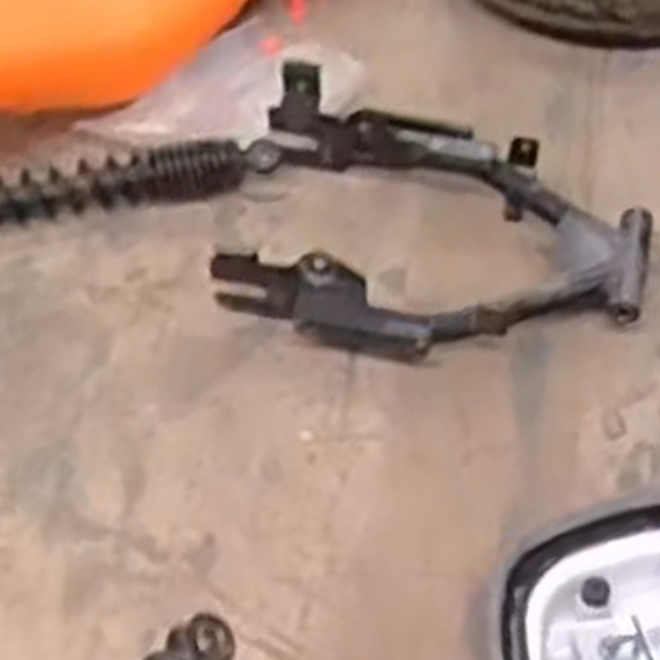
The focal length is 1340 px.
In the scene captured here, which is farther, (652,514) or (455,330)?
(455,330)

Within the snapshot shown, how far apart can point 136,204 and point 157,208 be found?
0.020 m

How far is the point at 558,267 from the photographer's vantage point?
3.738 feet

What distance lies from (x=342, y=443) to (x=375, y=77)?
0.417 metres

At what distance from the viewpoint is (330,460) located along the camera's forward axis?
1.012 metres

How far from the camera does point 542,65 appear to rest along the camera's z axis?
1.319m

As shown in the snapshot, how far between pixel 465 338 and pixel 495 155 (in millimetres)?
184

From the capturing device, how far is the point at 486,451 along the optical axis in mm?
1016

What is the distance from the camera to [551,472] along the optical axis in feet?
3.282

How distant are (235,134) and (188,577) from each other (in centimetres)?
42.9

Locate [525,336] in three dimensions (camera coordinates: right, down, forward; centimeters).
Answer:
(15.7, 0.6, 108.1)

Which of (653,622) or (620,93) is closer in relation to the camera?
(653,622)

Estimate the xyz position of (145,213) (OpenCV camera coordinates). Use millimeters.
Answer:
(-161, -101, 1181)

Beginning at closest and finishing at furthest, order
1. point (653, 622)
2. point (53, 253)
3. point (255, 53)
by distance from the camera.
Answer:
point (653, 622) < point (53, 253) < point (255, 53)

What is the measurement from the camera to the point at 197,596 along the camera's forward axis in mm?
928

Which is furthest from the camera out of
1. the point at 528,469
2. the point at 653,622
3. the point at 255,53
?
the point at 255,53

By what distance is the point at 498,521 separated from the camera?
3.173 feet

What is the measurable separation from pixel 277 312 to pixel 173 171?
0.562 feet

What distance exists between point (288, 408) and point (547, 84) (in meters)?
0.455

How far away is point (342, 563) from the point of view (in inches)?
37.12

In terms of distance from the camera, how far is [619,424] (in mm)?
1030

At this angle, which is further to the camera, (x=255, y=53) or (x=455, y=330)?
(x=255, y=53)

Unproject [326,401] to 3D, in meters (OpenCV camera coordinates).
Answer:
(-0.003, 0.056, 1.052)
